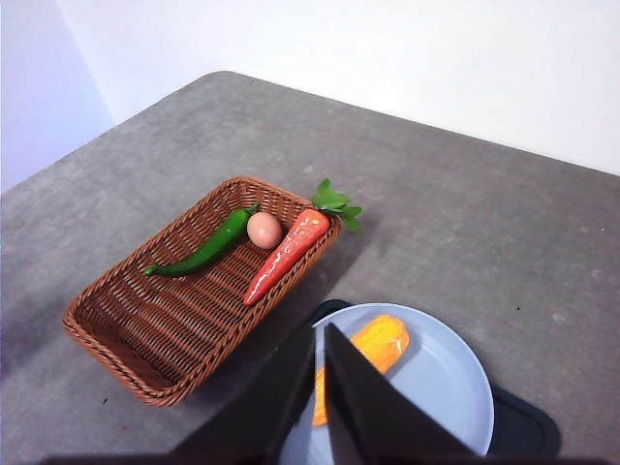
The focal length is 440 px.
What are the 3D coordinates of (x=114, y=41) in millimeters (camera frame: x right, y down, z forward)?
(-561, -526, 1213)

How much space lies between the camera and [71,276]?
23.69 inches

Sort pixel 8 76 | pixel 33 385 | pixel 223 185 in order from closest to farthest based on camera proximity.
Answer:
pixel 33 385
pixel 223 185
pixel 8 76

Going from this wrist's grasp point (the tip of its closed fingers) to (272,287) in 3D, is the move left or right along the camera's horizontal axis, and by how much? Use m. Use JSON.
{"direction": "left", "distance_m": 0.053}

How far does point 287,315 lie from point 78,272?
1.014 ft

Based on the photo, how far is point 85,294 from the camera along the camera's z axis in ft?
1.597

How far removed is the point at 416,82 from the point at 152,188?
1.556 ft

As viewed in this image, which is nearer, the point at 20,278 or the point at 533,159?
the point at 20,278

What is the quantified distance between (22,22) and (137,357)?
36.88 inches

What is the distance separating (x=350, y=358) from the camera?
9.7 cm

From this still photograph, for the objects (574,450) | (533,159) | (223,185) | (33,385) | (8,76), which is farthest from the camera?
(8,76)

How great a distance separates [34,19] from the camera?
1014 millimetres

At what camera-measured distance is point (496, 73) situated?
643 mm

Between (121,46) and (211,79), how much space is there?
1.318ft

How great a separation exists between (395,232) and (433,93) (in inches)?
10.99

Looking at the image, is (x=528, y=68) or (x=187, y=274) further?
(x=528, y=68)

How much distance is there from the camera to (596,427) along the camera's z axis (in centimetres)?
39.7

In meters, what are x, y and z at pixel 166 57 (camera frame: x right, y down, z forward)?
(-0.385, -0.441, 1.115)

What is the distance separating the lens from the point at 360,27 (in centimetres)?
73.4

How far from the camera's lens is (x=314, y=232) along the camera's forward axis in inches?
20.03

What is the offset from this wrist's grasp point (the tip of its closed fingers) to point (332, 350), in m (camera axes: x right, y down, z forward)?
(0.003, -0.002, -0.022)

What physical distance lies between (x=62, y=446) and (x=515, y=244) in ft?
1.836

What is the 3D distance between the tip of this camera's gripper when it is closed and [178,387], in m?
0.318

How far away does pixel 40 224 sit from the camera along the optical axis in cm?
69.2

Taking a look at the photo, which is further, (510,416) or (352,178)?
(352,178)

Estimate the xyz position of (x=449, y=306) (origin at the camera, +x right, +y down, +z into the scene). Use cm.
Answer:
(15.3, 8.7, 50.5)

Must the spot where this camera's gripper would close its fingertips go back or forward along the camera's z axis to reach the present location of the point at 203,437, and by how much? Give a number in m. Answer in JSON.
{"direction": "back", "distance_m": 0.053}
